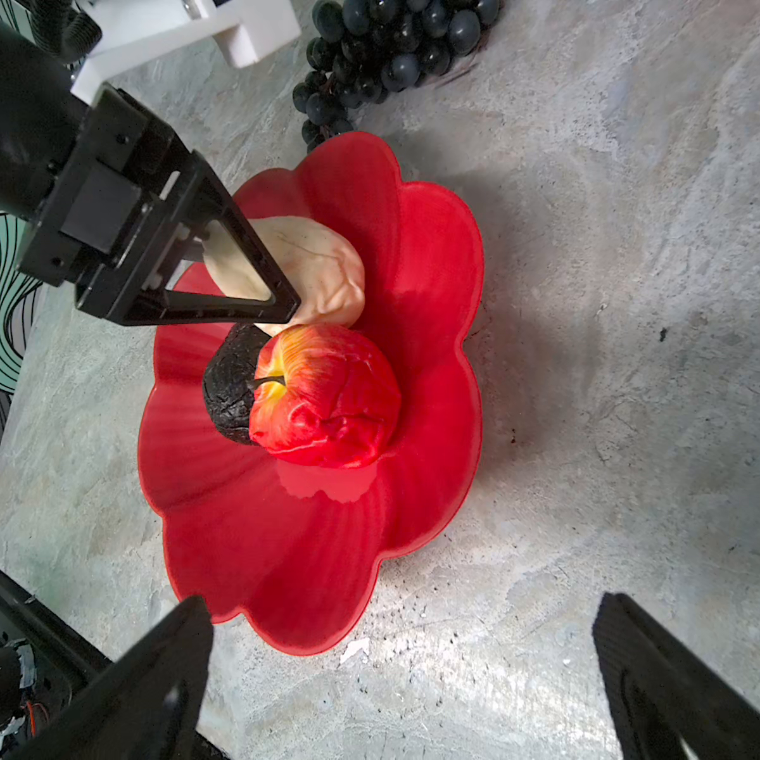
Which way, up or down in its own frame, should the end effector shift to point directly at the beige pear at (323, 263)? up
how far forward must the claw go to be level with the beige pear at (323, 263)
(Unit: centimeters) around 15.8 centimeters
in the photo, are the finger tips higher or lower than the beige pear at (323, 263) lower
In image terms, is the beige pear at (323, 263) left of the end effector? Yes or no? yes
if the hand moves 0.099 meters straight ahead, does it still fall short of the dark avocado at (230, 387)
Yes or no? yes
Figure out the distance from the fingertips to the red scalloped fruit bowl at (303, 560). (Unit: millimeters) around 144 millimeters
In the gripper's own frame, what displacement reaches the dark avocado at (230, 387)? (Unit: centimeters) left by 9.8 centimeters / down by 2.9 centimeters / forward by 15.6 centimeters
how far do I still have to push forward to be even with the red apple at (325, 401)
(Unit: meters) around 0.105 meters
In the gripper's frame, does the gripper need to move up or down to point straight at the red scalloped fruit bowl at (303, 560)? down
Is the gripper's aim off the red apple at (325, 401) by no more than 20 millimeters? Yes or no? no
